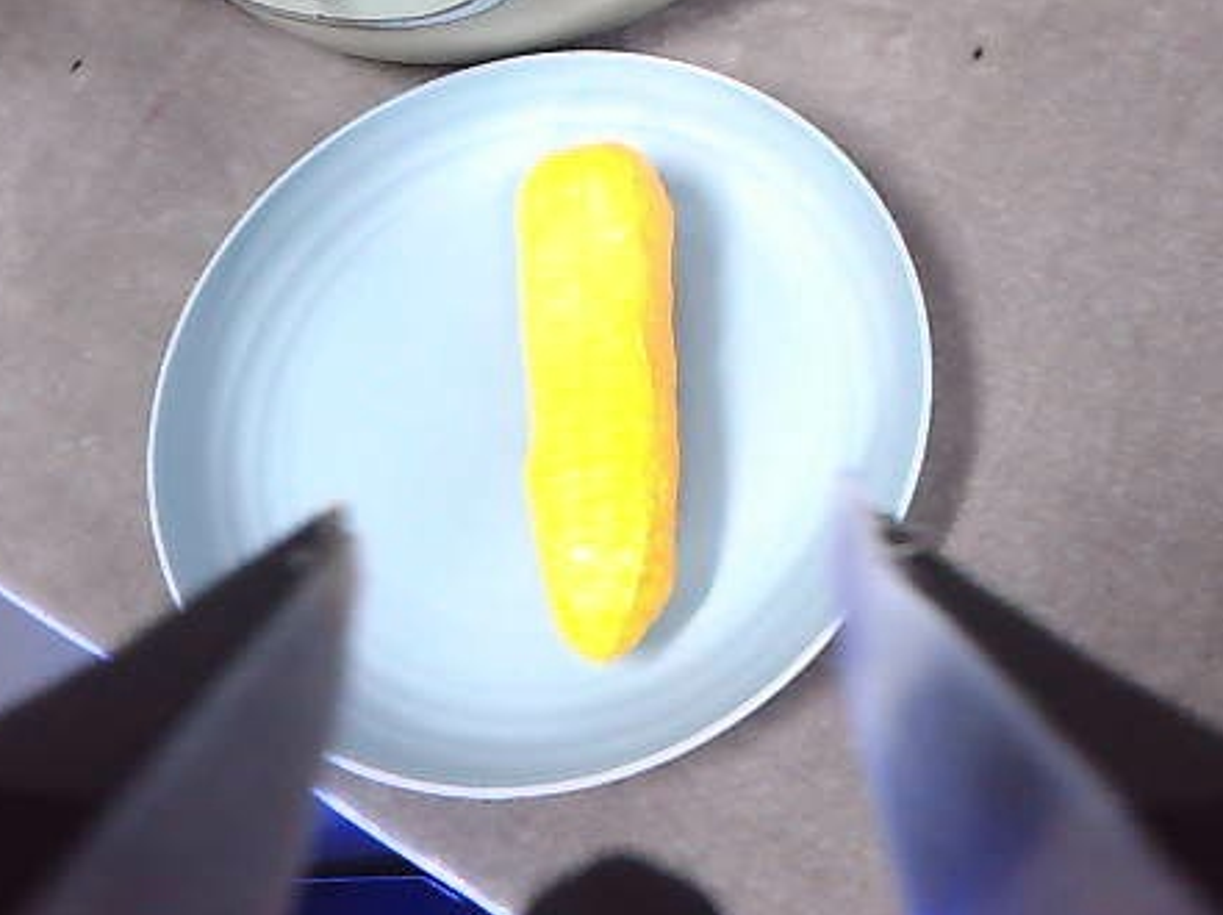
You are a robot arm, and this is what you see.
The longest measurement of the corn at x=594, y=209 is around 127 mm.
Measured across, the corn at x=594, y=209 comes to 35 mm.
